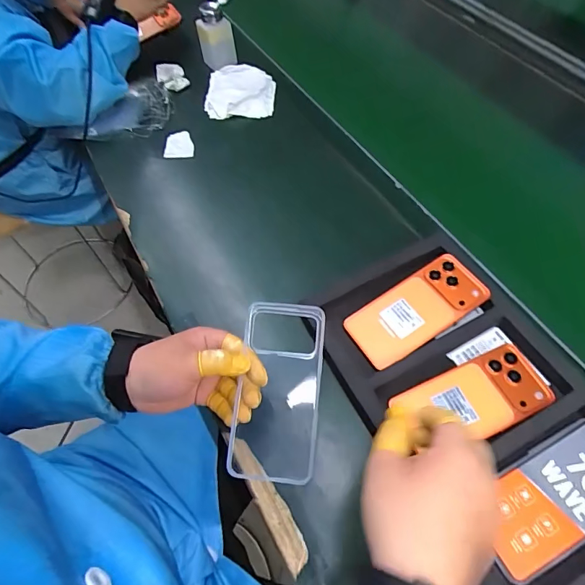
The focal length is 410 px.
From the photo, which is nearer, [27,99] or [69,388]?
[69,388]

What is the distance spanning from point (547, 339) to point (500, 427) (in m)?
0.12

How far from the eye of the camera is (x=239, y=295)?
1.829ft

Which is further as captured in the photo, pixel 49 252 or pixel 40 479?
pixel 49 252

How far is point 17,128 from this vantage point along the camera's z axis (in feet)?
2.74

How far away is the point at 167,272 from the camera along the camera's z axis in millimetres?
579

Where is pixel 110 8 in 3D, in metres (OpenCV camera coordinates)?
(-0.304, -0.475, 0.688)

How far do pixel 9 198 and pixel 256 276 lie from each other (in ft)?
2.30

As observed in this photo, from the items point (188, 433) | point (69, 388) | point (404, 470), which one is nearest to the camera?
point (404, 470)

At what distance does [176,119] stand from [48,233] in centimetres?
94.1

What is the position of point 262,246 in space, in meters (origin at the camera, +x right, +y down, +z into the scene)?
(-0.045, -0.070, 0.626)

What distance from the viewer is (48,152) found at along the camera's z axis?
91.3cm

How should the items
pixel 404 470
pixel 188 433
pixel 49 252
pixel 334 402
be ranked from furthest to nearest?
1. pixel 49 252
2. pixel 188 433
3. pixel 334 402
4. pixel 404 470

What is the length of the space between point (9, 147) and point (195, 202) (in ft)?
1.58

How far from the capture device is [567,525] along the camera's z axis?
0.37 metres

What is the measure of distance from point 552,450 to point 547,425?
0.92 inches

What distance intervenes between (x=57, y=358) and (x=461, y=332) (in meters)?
0.43

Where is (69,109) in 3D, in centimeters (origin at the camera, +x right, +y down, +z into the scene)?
(-37.0, -30.4, 68.4)

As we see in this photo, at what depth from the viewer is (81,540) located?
0.961 feet

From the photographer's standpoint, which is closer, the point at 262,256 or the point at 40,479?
the point at 40,479

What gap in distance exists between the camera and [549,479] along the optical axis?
1.291 ft

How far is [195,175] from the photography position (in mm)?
685

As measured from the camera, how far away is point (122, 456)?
528mm
